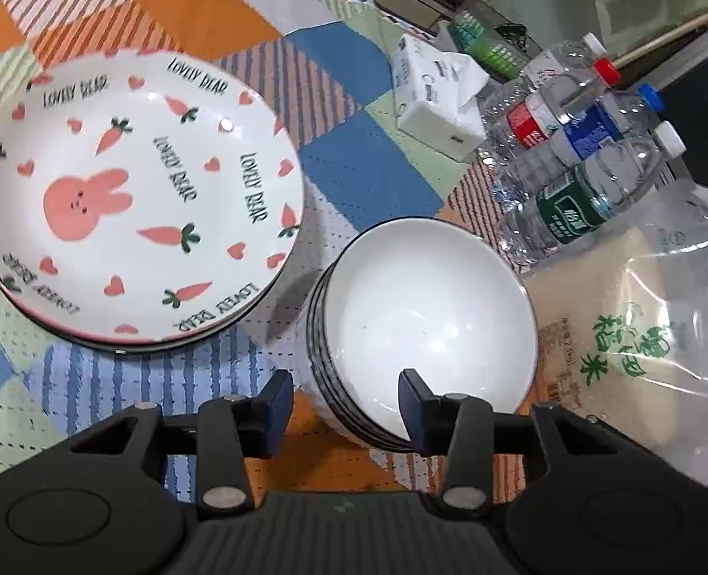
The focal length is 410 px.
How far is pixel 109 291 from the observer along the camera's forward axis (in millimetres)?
180

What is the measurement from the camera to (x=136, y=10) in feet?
0.918

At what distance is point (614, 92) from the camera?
32.2cm

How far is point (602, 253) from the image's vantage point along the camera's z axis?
1.029 feet

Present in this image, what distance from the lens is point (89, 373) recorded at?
181 mm

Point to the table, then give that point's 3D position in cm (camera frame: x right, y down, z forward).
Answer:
(353, 176), at (0.0, -9.5, 34.1)

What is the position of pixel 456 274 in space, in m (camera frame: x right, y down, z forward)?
(0.054, -0.007, 0.211)

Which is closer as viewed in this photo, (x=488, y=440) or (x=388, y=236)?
(x=488, y=440)

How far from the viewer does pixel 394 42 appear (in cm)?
49.0

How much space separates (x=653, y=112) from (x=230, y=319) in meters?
0.419

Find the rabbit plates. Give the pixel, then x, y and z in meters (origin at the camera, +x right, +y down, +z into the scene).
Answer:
(134,203), at (-0.124, -0.047, 0.205)

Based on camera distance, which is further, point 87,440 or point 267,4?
point 267,4

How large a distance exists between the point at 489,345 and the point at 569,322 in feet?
0.525

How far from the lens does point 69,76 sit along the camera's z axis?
183 mm

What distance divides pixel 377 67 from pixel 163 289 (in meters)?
0.375

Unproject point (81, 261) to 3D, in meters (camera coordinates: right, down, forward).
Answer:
(-0.141, -0.013, 0.178)

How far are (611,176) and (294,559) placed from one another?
1.257 feet

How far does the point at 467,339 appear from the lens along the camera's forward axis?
0.685ft

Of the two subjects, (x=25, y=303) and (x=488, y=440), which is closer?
(x=488, y=440)
